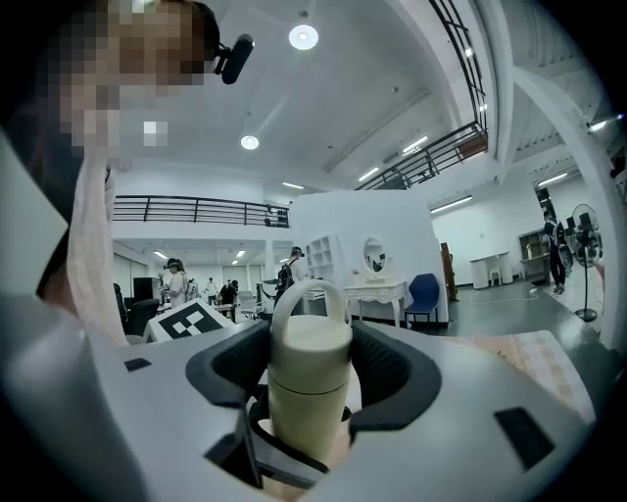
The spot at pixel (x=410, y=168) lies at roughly 3.4 m from the camera.
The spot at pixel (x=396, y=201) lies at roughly 2.2 m from the camera.
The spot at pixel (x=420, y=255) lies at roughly 1.9 m from the camera.
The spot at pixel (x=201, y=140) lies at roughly 3.7 m from the camera.
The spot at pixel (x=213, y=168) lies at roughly 4.5 m from the camera.
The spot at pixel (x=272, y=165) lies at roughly 5.7 m from the camera.
